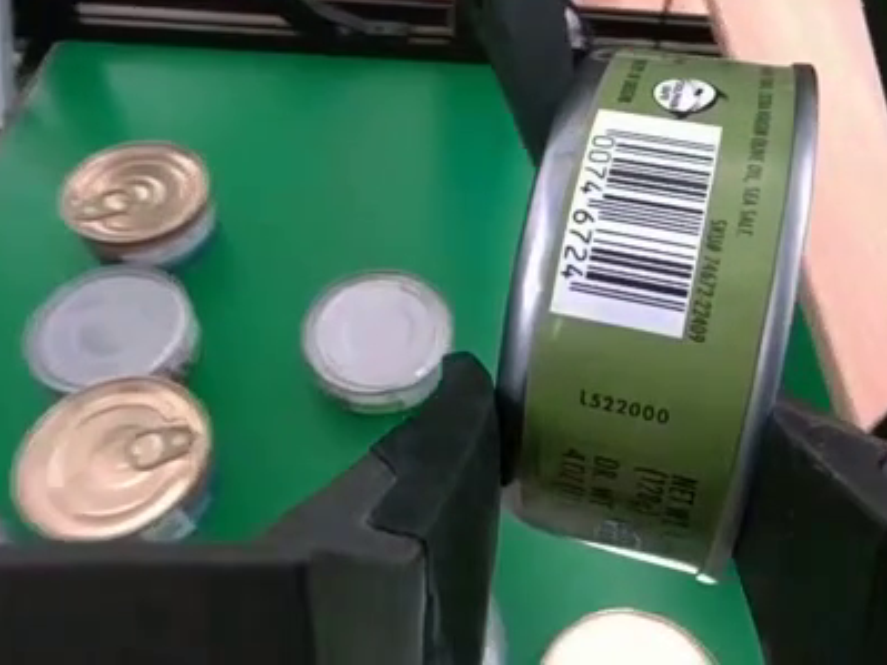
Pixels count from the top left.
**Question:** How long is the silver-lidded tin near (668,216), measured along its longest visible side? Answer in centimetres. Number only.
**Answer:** 6.8

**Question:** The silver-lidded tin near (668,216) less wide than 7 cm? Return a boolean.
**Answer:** True

